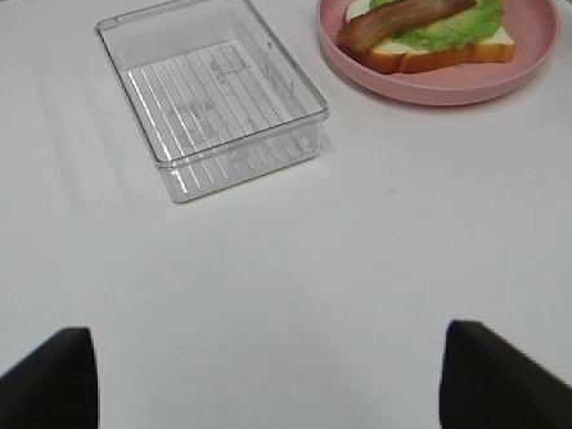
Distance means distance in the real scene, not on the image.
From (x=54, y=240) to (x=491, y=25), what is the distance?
402 mm

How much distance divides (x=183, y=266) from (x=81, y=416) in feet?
1.068

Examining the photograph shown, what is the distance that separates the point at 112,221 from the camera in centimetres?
45.9

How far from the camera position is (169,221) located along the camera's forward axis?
1.504ft

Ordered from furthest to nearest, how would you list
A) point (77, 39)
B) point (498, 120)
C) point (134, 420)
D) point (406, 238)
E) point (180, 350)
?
point (77, 39) > point (498, 120) > point (406, 238) > point (180, 350) > point (134, 420)

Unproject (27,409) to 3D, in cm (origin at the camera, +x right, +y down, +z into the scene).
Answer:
(-3.6, 2.7, 8.8)

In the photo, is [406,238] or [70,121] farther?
[70,121]

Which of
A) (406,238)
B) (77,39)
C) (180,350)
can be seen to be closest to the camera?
(180,350)

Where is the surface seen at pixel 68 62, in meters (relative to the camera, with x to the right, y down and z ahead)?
(-0.200, -0.140, 0.579)

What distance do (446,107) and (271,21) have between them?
196mm

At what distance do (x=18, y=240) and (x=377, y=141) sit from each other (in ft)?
0.920

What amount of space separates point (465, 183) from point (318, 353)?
180 millimetres

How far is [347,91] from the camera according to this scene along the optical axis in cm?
54.7

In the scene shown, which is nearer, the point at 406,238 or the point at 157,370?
the point at 157,370

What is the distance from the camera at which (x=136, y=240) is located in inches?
17.64

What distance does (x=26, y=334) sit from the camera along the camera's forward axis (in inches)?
15.82

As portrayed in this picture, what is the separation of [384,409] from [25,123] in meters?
0.369

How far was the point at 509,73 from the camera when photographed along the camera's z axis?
546 millimetres

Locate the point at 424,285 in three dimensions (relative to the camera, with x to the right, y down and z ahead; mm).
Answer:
(91, 47, 421)

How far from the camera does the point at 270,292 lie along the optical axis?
419mm

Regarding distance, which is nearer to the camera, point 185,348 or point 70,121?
point 185,348

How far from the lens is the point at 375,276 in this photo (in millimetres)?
426

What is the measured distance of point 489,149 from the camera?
19.65 inches
